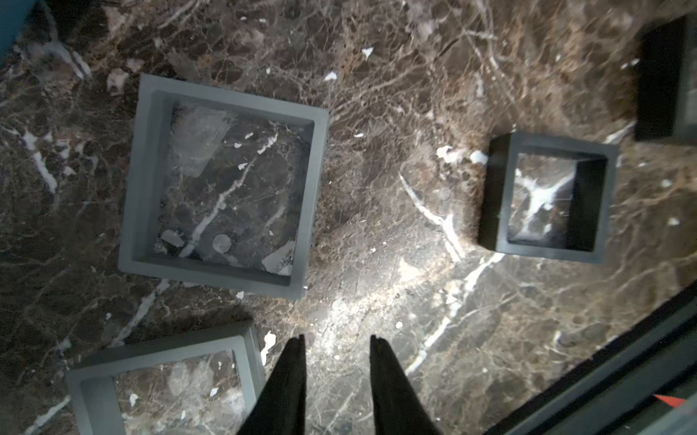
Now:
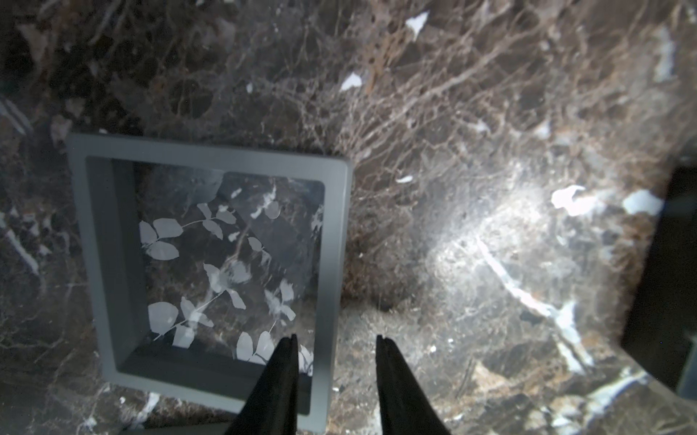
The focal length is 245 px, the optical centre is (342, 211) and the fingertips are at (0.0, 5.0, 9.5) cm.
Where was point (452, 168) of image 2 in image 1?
[385, 131]
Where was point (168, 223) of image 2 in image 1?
[192, 154]
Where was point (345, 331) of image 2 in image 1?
[316, 238]
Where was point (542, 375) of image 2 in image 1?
[438, 266]
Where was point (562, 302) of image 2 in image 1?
[446, 215]
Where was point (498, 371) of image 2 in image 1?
[413, 264]
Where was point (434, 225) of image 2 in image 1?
[375, 164]
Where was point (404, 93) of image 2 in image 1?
[360, 86]
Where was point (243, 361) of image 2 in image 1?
[235, 267]
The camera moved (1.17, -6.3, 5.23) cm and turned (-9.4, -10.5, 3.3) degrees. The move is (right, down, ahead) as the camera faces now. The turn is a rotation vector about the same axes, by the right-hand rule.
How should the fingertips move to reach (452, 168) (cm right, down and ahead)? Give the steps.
Match in image 1: (385, 131)
Lens distortion: small
Without the rotation = (385, 131) rotated by (9.4, 10.5, -3.3) degrees = (432, 74)
Disparity in y = 74 − 168 = -94 px
Pixels from centre = 74 − 211 = -137 px
Depth = (focal length × move down − pixels from centre × move ahead) ÷ disparity = (245 × (-6.3) − (-137) × 5.23) ÷ (-94) = (-1543.5 − (-716.51)) ÷ (-94) = -826.99 ÷ (-94) = 8.8 cm
Right of the camera ≈ 4.0 cm
Down from the camera ≈ -1.4 cm
From the fingertips = (right, down, depth) − fingertips = (4.0, -1.4, 8.8) − (0.0, 5.0, 9.5) = (4.0, -6.4, -0.7) cm
Between the fingers? no
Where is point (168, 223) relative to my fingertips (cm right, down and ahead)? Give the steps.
Match in image 1: (192, 154)
Lens distortion: small
Without the rotation = (192, 154) rotated by (9.4, 10.5, -3.3) degrees = (239, 124)
Disparity in y = 124 − 223 = -99 px
Pixels from centre = 124 − 211 = -87 px
Depth = (focal length × move down − pixels from centre × move ahead) ÷ disparity = (245 × (-6.3) − (-87) × 5.23) ÷ (-99) = (-1543.5 − (-455.01)) ÷ (-99) = -1088.49 ÷ (-99) = 11.0 cm
Right of the camera = (x − centre x) × depth ÷ focal length = (168 − 342) × 11.0 ÷ 245 = -7.8 cm
Down from the camera = (y − centre y) × depth ÷ focal length = (223 − 211) × 11.0 ÷ 245 = 0.5 cm
From the fingertips = (right, down, depth) − fingertips = (-7.8, 0.5, 11.0) − (0.0, 5.0, 9.5) = (-7.8, -4.5, 1.5) cm
Between the fingers? no
